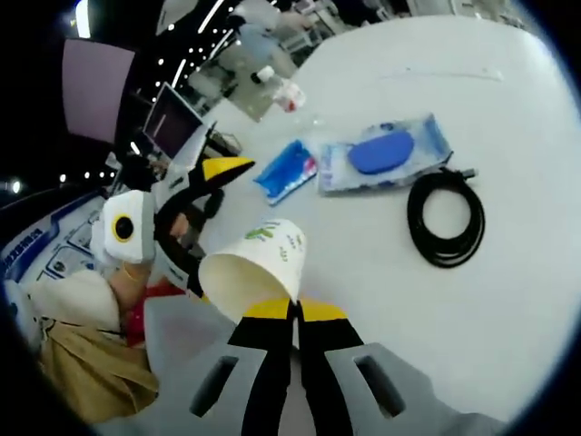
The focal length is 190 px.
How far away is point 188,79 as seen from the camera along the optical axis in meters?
3.423

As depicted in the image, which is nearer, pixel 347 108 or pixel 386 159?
pixel 386 159

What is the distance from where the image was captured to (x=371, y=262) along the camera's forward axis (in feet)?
0.725

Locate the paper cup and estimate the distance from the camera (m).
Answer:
(257,263), 0.107 m

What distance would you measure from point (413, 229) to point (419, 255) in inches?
1.26

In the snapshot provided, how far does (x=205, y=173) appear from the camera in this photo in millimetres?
156

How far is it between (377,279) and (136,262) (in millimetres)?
273

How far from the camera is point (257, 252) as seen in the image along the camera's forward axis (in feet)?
0.377

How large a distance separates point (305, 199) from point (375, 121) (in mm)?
198

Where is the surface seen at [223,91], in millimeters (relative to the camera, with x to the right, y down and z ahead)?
(-1797, -3132, 3954)

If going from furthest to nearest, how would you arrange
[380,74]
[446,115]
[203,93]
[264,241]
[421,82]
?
1. [203,93]
2. [380,74]
3. [421,82]
4. [446,115]
5. [264,241]

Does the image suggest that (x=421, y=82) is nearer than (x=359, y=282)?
No

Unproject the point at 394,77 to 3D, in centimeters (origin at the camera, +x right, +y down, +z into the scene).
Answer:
(22.8, -31.2, 31.4)

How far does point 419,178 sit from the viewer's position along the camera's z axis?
0.663 feet

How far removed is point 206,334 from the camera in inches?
9.88

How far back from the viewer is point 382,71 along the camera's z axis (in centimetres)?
34.6

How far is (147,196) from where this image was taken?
163 millimetres

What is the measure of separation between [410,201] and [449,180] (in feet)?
0.202

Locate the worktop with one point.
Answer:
(508, 272)
